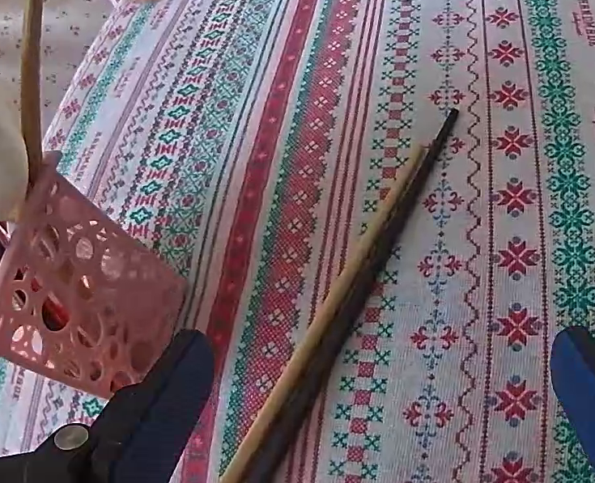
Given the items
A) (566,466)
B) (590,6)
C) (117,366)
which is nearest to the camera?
(566,466)

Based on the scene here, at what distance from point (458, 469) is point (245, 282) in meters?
0.120

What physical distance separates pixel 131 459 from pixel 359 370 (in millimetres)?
120

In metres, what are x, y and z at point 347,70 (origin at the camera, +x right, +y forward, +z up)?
(0.026, 0.259, 0.092)

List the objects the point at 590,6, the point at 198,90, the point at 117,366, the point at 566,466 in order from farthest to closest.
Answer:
the point at 198,90, the point at 590,6, the point at 117,366, the point at 566,466

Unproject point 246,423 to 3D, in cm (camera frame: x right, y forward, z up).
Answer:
(-2.2, 19.2, -7.3)

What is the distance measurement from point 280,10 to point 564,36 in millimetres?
182

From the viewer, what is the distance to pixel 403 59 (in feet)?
0.811

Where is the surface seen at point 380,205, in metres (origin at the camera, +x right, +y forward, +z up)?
(0.036, 0.215, 0.016)

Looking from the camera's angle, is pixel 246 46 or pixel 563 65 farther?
pixel 246 46

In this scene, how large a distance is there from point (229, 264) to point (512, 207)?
0.421ft

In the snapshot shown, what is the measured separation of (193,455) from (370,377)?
3.26 inches

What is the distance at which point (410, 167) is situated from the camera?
0.706 feet

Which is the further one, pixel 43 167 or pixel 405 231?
pixel 405 231

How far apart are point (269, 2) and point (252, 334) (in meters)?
0.229

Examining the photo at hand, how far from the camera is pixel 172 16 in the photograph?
14.03 inches

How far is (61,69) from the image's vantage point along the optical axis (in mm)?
586

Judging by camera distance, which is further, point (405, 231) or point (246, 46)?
point (246, 46)

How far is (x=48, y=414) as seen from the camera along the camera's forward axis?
234 millimetres

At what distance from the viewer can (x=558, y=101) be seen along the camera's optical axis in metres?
0.202

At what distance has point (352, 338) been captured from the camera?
0.633 feet

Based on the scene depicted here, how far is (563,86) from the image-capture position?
0.204m

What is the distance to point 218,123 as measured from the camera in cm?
27.8
